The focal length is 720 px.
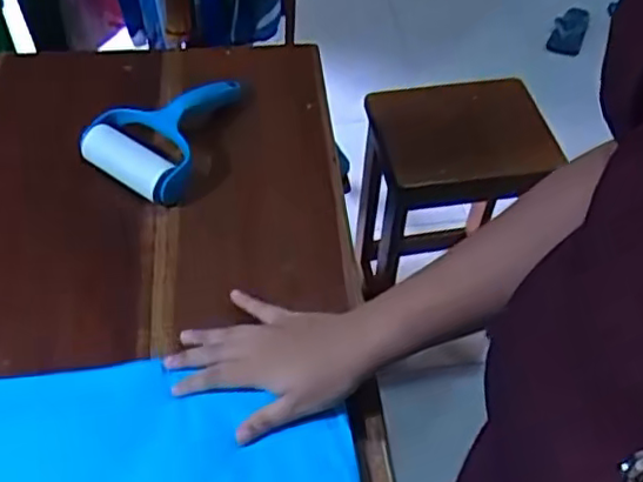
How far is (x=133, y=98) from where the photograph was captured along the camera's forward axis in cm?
89.6

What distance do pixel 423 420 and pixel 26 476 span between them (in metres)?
0.808

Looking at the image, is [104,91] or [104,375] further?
[104,91]

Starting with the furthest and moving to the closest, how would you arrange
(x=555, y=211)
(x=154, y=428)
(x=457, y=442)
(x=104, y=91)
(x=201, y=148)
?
(x=457, y=442) → (x=104, y=91) → (x=201, y=148) → (x=154, y=428) → (x=555, y=211)

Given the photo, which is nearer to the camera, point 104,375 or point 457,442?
point 104,375

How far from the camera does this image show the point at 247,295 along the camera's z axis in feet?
2.076

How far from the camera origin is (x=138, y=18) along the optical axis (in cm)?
167.9

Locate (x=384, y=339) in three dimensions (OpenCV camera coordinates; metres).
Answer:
(0.048, 0.074, 0.547)

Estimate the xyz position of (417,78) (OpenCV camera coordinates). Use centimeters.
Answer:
(30.5, -51.6, 229.0)

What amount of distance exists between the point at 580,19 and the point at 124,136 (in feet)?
6.816

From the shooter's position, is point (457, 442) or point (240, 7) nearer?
point (457, 442)

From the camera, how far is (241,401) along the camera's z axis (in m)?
0.571

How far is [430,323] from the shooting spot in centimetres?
54.3

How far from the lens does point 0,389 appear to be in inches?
22.97

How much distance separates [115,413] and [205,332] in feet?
0.319

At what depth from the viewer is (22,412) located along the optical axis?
1.883 ft

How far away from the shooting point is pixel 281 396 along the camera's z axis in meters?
0.556

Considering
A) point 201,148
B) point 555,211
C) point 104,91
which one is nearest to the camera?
point 555,211

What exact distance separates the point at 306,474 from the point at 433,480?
2.382ft

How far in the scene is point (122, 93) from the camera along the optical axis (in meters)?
0.878

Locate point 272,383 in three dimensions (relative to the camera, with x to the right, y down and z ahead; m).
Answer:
(-0.039, 0.112, 0.563)

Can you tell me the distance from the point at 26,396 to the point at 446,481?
2.703 ft

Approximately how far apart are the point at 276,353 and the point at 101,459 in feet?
0.518
